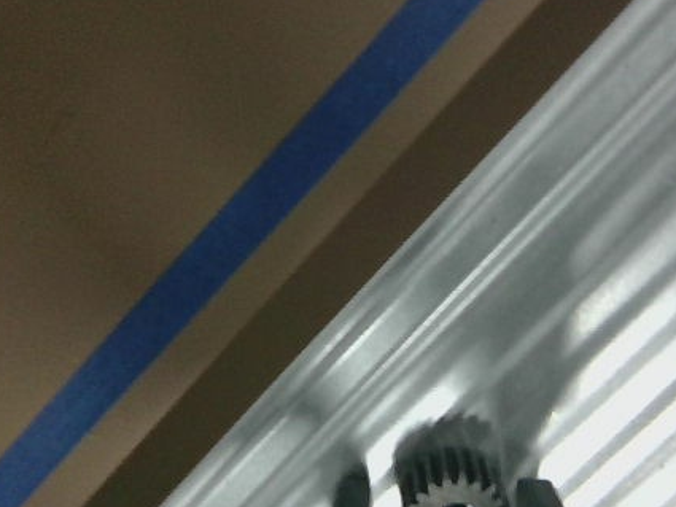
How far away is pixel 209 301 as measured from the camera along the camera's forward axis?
14.7cm

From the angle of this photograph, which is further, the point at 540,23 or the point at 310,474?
the point at 310,474

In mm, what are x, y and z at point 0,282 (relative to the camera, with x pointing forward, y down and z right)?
(147, 6, -65)

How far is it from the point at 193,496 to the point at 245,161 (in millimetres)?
66

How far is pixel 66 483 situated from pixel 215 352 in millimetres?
44

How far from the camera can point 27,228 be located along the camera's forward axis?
0.144 meters

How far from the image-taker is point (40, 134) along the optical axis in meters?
0.139

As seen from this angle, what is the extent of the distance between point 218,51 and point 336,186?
1.26 inches

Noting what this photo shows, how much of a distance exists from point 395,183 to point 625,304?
0.052 metres

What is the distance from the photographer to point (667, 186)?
0.448 ft

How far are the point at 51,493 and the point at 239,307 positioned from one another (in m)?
0.058

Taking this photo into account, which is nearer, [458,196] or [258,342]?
[458,196]

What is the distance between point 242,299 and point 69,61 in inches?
2.10

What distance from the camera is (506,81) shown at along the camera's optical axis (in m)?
0.134

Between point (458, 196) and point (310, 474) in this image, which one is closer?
point (458, 196)

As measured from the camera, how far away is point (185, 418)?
0.153 meters

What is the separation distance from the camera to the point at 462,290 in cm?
14.3

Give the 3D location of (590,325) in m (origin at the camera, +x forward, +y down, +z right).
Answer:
(0.144, 0.014, 0.050)

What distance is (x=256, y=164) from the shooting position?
5.49 inches

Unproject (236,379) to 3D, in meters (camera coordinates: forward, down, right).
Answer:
(0.151, 0.025, -0.020)

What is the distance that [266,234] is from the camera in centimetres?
14.3
